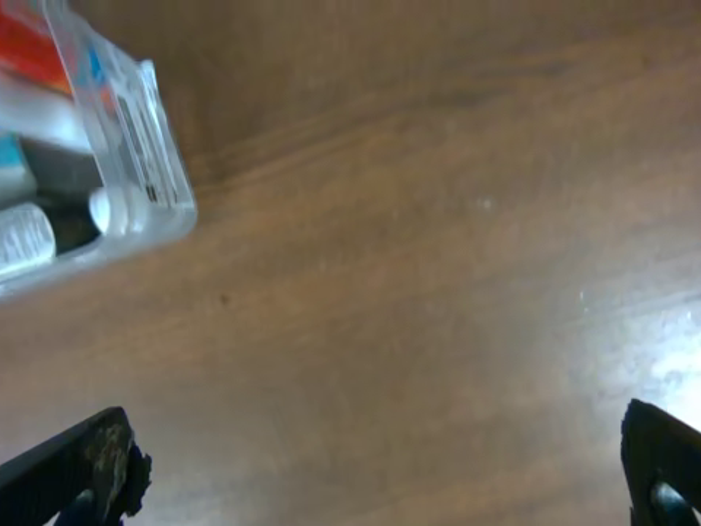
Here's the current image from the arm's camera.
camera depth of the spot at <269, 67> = 293 mm
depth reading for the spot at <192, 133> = 302 mm
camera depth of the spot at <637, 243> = 274 mm
